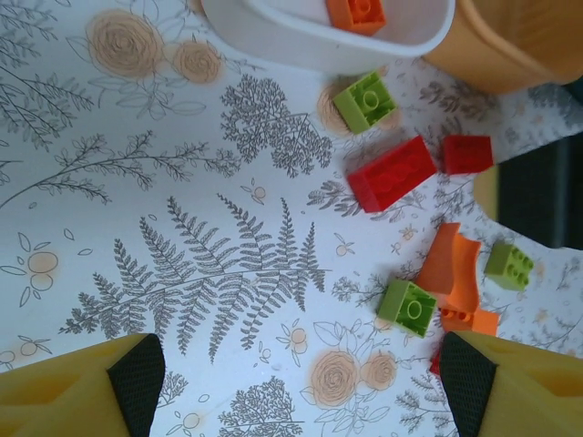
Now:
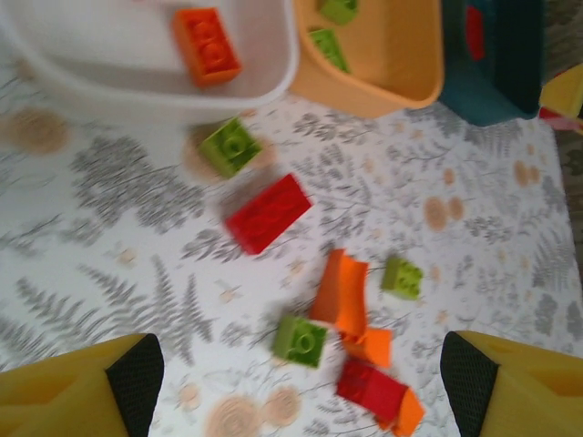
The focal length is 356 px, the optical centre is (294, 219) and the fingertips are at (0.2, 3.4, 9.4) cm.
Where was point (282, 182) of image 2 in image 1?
[411, 144]
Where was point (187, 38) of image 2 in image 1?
out of view
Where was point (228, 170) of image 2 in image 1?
[360, 124]
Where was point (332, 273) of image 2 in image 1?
[444, 246]
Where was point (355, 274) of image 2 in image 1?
[466, 251]
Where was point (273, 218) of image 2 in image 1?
[400, 177]
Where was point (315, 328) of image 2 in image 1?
[425, 296]
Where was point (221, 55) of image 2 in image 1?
[369, 6]
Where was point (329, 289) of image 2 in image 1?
[439, 262]
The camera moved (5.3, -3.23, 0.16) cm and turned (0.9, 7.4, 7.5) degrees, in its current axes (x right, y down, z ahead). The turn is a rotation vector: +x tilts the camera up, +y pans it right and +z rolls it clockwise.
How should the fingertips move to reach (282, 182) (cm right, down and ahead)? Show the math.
Same point in image 1: (411, 144)
Lens distortion: small
Corrected for the turn = (411, 144) rotated by (-0.9, -7.4, -7.5) degrees = (352, 141)
Parallax in x = 352 - 282 = 70 px
Pixels from centre = 352 - 294 = 58 px
Depth = (focal length * move right - pixels from centre * move ahead) / parallax = (356 * 5.3 - 58 * 0.16) / 70 = (1886.8 - 9.28) / 70 = 1877.52 / 70 = 26.8 cm
Right of the camera = (x - centre x) * depth / focal length = (282 - 294) * 26.8 / 356 = -0.9 cm
Down from the camera = (y - centre y) * depth / focal length = (182 - 219) * 26.8 / 356 = -2.8 cm
Offset = (right, down, depth) - fingertips = (-0.9, -2.8, 26.8) - (0.2, 3.4, 9.4) = (-1.1, -6.2, 17.4) cm
Is that point where the fingertips would close? no
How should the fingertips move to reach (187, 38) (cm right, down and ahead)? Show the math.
Same point in image 1: out of view, so can't triangulate
Estimated depth: about 24.4 cm
Right of the camera = (x - centre x) * depth / focal length = (187 - 294) * 24.4 / 356 = -7.3 cm
Down from the camera = (y - centre y) * depth / focal length = (38 - 219) * 24.4 / 356 = -12.4 cm
Offset = (right, down, depth) - fingertips = (-7.3, -12.4, 24.4) - (0.2, 3.4, 9.4) = (-7.5, -15.8, 15.0) cm
Is that point where the fingertips would close? no
